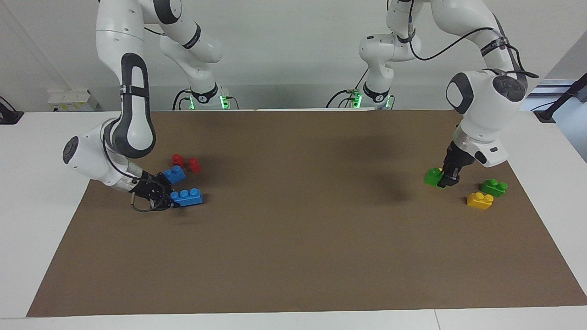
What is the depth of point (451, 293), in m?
0.817
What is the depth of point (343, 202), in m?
0.989
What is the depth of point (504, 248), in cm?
90.2
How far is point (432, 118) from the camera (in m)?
1.234
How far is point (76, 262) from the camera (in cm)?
84.9
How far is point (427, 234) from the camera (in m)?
0.919
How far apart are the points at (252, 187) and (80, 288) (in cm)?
57.8
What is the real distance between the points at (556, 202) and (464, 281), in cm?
51.4
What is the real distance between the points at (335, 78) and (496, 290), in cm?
145.4
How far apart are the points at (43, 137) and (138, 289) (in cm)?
78.9
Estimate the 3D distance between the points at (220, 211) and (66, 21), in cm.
142.7
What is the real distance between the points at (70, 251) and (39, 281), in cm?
10.1
